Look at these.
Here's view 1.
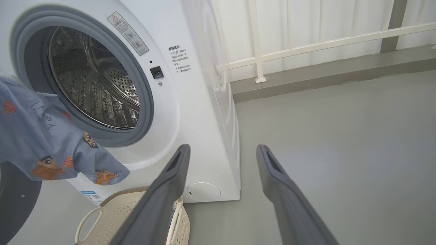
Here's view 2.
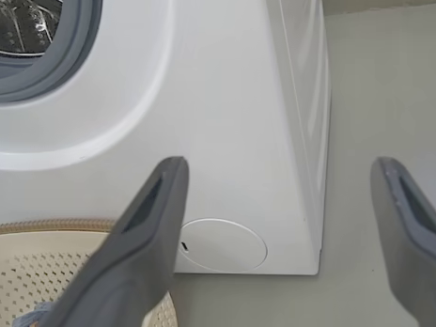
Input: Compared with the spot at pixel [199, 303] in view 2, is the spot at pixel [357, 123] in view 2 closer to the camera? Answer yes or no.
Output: No.
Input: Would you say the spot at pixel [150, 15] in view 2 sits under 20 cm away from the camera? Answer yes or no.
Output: No.
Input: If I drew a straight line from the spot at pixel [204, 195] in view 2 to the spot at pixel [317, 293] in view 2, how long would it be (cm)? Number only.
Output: 18.9
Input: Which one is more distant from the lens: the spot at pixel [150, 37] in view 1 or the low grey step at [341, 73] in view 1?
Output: low grey step at [341, 73] in view 1
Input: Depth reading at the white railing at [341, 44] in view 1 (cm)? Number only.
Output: 96.0
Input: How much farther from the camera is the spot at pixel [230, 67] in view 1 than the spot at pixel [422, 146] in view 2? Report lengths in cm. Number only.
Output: 35.9
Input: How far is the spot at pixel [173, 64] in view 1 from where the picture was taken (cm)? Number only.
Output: 30.3
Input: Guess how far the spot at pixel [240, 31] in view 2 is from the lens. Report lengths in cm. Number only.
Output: 34.2
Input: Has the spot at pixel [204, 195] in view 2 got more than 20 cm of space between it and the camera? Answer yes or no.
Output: Yes.
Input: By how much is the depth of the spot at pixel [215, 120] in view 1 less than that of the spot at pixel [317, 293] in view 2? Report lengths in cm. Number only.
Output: 19.5
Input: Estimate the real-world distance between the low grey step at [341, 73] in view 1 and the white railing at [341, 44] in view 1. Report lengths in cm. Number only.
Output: 17.0
